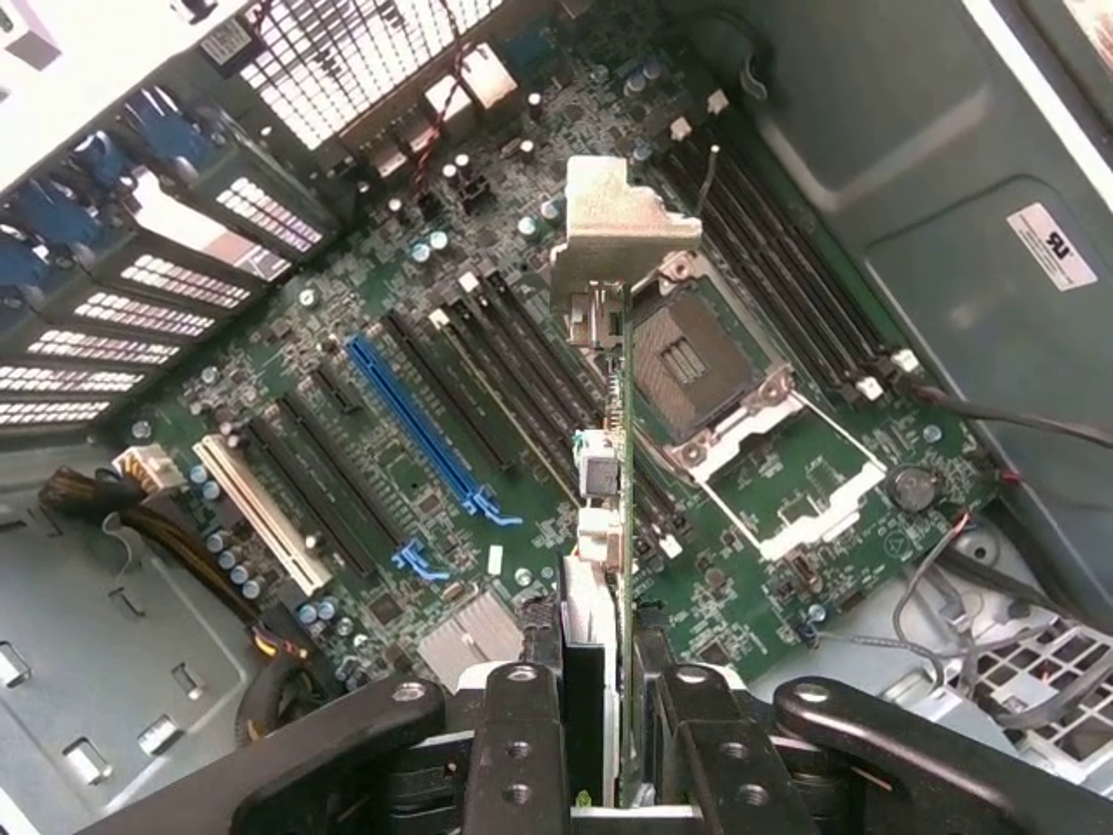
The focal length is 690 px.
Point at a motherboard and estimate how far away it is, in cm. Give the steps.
Pixel: (376, 439)
Opposite edges: (311, 634), (813, 218)
Apparent size = sqrt((813 - 311)**2 + (634 - 218)**2) = 652 px
True size ~ 30.5 cm
Depth = focal length * true size / apparent size = 690 * 30.5 / 652 = 32.3 cm
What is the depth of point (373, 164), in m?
0.303
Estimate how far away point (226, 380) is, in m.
0.320
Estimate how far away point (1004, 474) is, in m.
0.317
